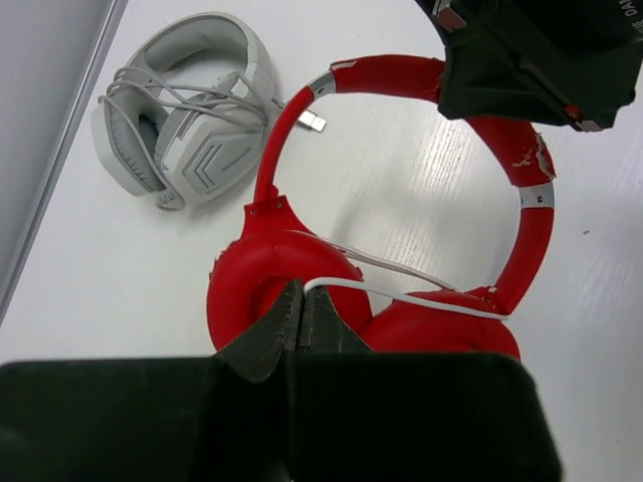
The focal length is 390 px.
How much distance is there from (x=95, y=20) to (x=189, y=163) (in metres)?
0.342

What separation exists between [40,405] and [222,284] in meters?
0.172

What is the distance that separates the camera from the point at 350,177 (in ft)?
1.337

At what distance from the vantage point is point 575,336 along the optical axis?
13.51 inches

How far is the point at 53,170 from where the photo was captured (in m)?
0.519

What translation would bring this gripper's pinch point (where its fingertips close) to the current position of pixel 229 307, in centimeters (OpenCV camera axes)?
(-4.2, 1.6, 5.3)

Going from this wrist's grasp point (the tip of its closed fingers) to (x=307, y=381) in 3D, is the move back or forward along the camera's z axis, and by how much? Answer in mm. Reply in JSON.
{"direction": "back", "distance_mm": 116}

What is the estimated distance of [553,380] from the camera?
344 mm

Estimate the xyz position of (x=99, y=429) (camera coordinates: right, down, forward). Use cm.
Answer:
(-1.8, 1.5, 3.1)

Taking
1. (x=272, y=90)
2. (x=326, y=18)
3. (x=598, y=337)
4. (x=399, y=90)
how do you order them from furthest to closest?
(x=326, y=18), (x=272, y=90), (x=598, y=337), (x=399, y=90)

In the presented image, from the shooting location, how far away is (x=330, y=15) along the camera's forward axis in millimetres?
431

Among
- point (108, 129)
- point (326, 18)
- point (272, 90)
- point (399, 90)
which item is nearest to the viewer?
point (399, 90)

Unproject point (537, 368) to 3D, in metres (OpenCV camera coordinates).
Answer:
(0.189, 0.113, 0.348)

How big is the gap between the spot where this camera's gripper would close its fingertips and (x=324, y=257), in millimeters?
47

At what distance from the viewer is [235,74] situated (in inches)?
14.38

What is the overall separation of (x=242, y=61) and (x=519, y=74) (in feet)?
1.203

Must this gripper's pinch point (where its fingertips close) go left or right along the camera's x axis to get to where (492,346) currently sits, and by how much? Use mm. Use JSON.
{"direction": "right", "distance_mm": 91}

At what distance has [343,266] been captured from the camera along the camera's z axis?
0.196 metres

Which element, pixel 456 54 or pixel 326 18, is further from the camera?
pixel 326 18

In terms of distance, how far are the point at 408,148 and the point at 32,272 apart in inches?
19.15

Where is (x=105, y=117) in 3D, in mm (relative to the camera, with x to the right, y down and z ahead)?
(-208, -117, 370)

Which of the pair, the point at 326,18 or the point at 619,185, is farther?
the point at 326,18

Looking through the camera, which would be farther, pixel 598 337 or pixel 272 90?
pixel 272 90

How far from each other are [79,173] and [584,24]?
542 mm

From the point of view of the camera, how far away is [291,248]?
19.4 cm

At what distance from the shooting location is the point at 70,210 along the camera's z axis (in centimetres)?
49.2

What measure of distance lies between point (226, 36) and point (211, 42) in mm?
28
